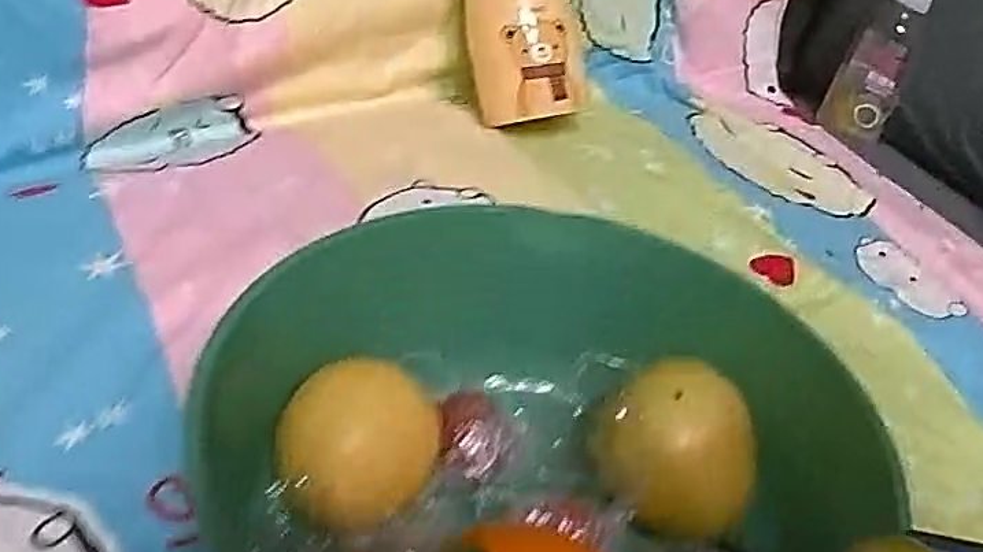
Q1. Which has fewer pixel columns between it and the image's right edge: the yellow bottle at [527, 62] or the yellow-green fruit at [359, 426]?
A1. The yellow bottle

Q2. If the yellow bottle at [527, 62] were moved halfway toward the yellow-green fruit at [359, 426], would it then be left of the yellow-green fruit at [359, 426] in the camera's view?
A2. No

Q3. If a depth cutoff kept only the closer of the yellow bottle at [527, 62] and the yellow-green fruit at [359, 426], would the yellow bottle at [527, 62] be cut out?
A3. Yes

